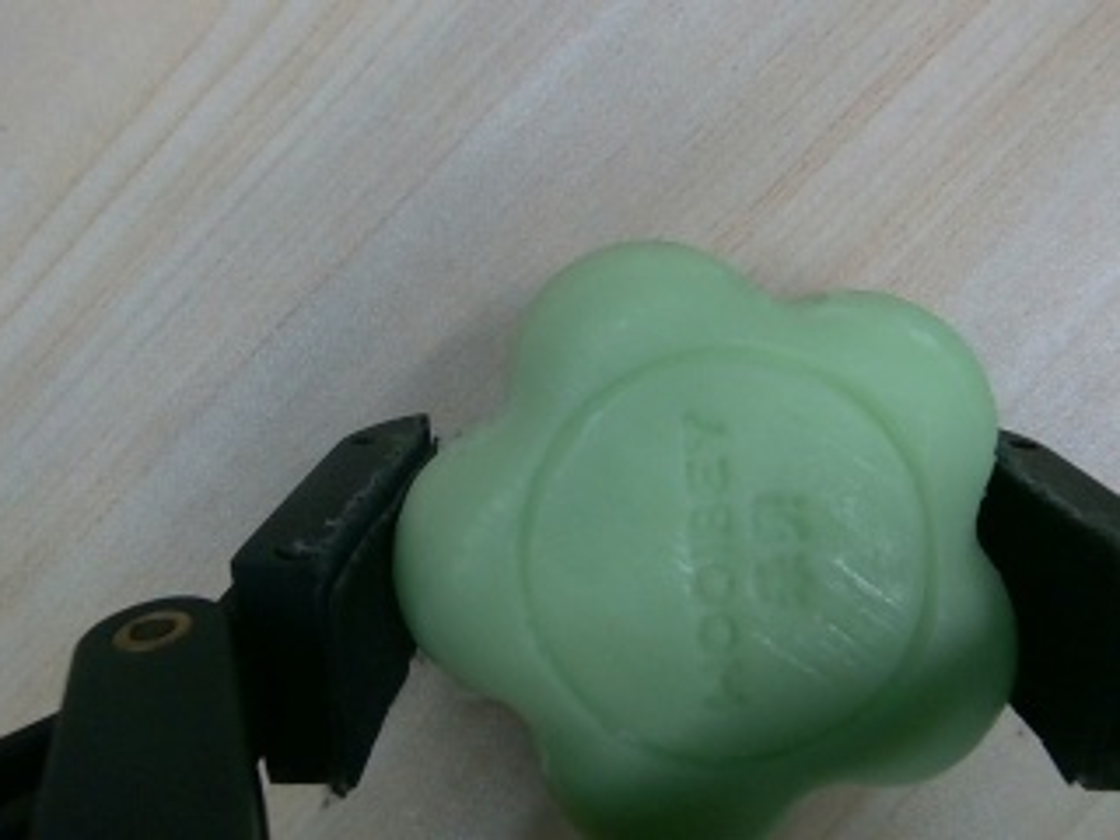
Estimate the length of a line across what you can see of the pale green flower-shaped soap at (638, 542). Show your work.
Physical size ≈ 5.5 cm
Opposite edges: (400, 542), (974, 542)
Size in pixels = 974 − 400 = 574 px
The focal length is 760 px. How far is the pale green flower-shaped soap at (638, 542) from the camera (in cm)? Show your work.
Depth = focal length × physical size / size in pixels = 760 × 5.5 / 574 = 7.3 cm
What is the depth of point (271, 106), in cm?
10.9
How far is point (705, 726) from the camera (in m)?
0.068
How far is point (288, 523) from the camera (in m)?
0.070
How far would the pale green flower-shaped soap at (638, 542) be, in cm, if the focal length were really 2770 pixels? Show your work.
Depth = focal length × physical size / size in pixels = 2770 × 5.5 / 574 = 26.5 cm
